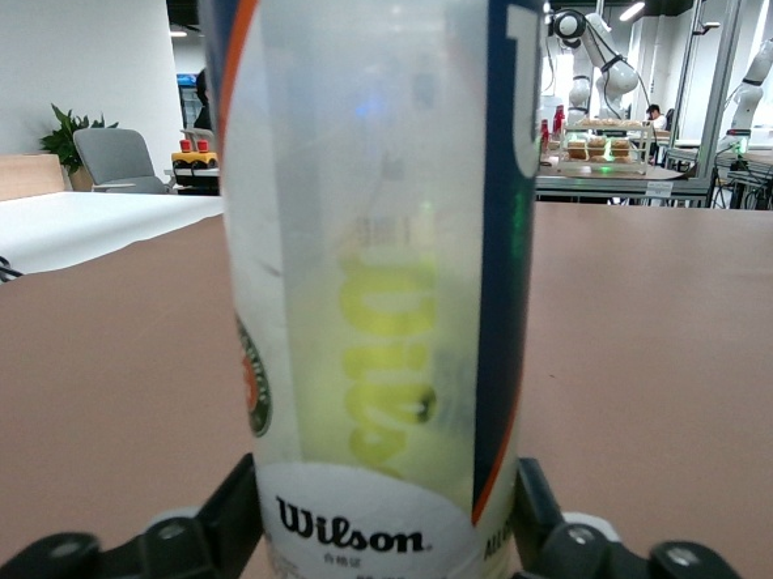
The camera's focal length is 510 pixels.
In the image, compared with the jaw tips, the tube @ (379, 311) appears higher.
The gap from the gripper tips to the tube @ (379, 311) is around 9 centimeters.
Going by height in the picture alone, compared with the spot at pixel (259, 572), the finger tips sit higher.
